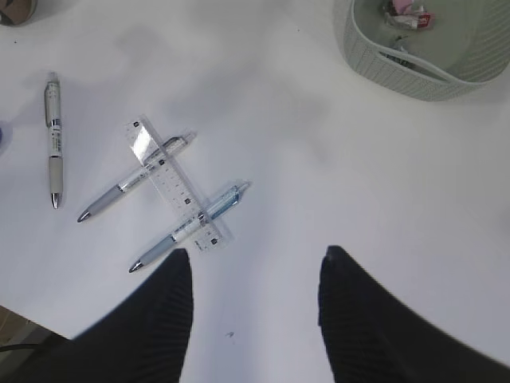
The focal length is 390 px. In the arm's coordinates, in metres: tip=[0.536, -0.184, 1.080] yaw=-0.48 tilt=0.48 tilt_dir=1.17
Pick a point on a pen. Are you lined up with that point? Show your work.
Pen: at (229, 199)
Where the gripper would land: (258, 213)
Offset right in the picture ~ -0.030 m
Offset up in the picture ~ 0.015 m
Picture right, in the arm's axes = (cos(yaw), sin(yaw)) = (cos(-0.48), sin(-0.48)) = (0.887, -0.462)
Picture up, in the arm's axes = (-sin(yaw), cos(yaw)) = (0.462, 0.887)
Move = offset right * picture right + offset up * picture up = -0.030 * (0.887, -0.462) + 0.015 * (0.462, 0.887) = (-0.020, 0.027) m
Goal = tip + move = (0.536, -0.184) + (-0.020, 0.027) = (0.516, -0.157) m
Distance to move = sqrt((-0.020)**2 + 0.027**2) = 0.034 m
Lined up (within 0.02 m)? 0.034 >= 0.02, so no
